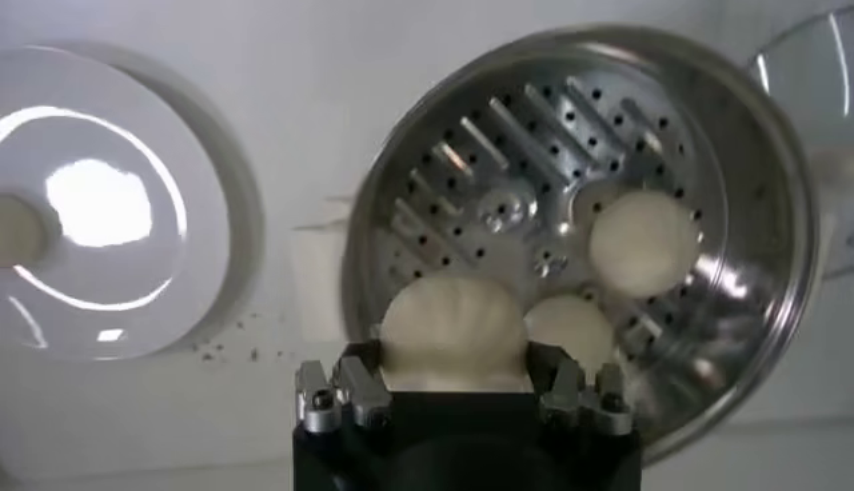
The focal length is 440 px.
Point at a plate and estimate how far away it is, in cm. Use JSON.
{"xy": [114, 212], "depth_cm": 45.7}
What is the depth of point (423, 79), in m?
0.442
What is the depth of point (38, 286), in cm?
47.6
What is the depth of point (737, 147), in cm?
30.2
